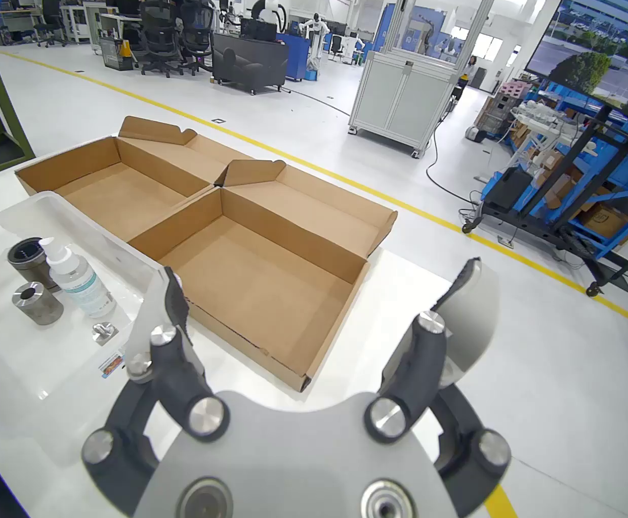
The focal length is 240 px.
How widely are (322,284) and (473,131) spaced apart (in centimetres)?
404.4

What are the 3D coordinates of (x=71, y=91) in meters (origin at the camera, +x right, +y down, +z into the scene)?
(-2.555, -1.753, 2.215)

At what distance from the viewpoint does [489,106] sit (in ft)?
11.269

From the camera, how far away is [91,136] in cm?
169.7

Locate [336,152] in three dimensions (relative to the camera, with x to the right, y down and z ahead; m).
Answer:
(0.209, -1.012, 2.248)

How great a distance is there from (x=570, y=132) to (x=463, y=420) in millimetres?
3056

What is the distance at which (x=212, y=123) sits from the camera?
2.210m

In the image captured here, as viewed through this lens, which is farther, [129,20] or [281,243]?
[129,20]

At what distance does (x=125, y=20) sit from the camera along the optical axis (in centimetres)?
264.1

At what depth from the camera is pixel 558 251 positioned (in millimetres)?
1776

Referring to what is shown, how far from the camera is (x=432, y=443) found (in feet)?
0.968

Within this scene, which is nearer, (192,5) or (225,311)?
(225,311)

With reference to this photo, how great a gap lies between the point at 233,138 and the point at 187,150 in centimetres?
162.8

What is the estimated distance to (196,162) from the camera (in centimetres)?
57.7

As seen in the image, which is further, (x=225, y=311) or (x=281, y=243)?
(x=281, y=243)

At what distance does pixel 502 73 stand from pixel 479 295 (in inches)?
264.31

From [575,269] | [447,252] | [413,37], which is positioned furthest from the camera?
[413,37]

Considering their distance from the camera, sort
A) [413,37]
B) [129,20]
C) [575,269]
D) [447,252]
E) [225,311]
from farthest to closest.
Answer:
[129,20] > [413,37] > [575,269] > [447,252] > [225,311]

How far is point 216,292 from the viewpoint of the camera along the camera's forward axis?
39.2 cm

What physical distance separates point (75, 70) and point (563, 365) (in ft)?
18.073

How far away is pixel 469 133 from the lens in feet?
10.846

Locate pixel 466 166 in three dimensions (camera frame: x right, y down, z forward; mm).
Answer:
(1698, -1031, 2590)

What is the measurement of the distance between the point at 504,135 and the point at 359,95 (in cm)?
266.4
